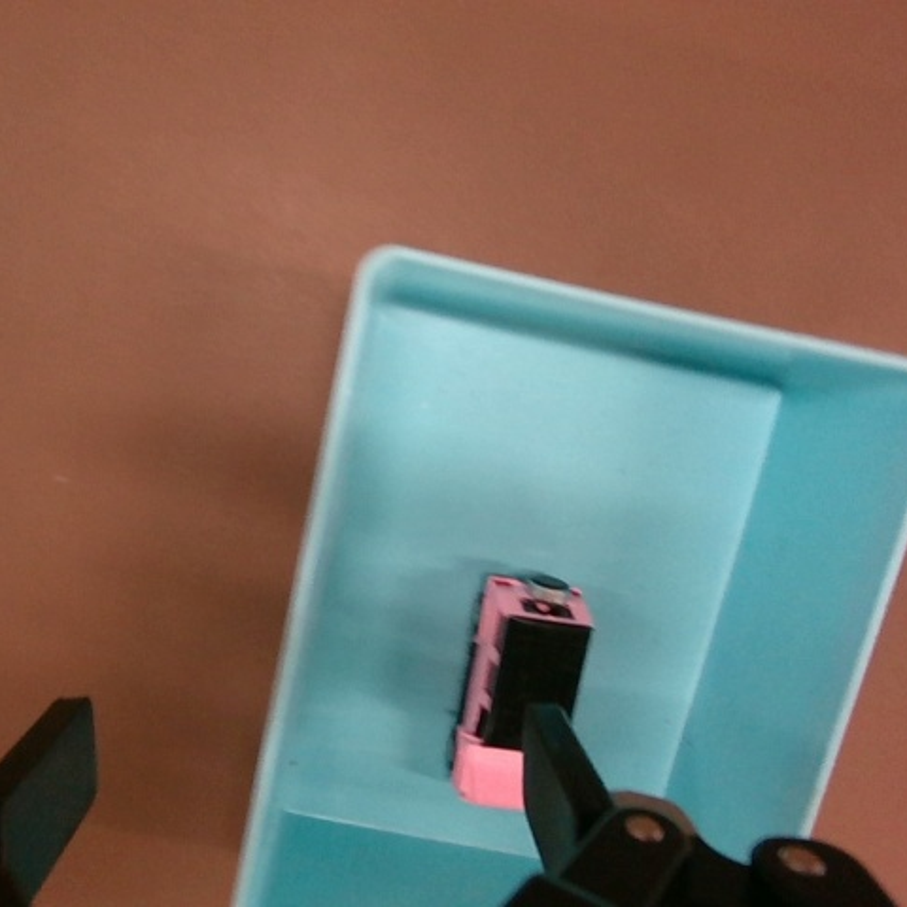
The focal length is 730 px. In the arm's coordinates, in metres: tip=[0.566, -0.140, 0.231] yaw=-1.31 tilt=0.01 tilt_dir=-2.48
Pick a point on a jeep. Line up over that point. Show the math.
Jeep: at (518, 688)
Going straight down, the gripper lands at: (337, 513)
Error right in the picture ≈ 0.086 m
Error up in the picture ≈ -0.075 m
Picture right, in the arm's axes = (cos(yaw), sin(yaw)) = (cos(-1.31), sin(-1.31)) = (0.258, -0.966)
Picture up, in the arm's axes = (-sin(yaw), cos(yaw)) = (0.966, 0.258)
Move = error right · picture right + error up · picture up = 0.086 · (0.258, -0.966) + (-0.075) · (0.966, 0.258) = (-0.050, -0.102) m
Goal = tip + move = (0.566, -0.140) + (-0.050, -0.102) = (0.516, -0.242) m
Distance to move = √((-0.050)² + (-0.102)²) = 0.114 m
Lined up to begin with (within 0.02 m)? 0.114 ≥ 0.02, so no
